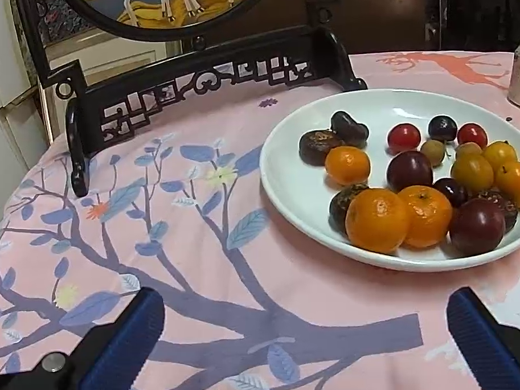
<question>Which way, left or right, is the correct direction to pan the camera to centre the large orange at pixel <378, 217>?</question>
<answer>right</answer>
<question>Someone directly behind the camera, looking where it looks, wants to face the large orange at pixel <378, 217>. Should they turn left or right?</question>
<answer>right</answer>
